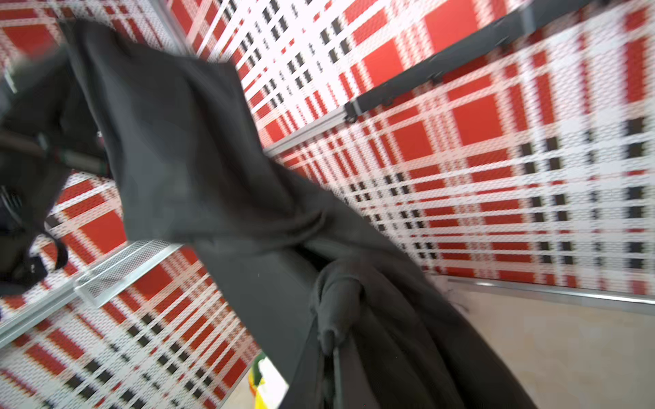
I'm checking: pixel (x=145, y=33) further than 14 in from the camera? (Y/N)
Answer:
Y
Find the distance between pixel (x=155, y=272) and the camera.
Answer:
22.9 in
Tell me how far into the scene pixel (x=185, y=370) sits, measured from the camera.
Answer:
23.7 in
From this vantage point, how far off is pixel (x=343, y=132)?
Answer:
21.4 in
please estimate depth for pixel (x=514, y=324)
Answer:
16.7 in
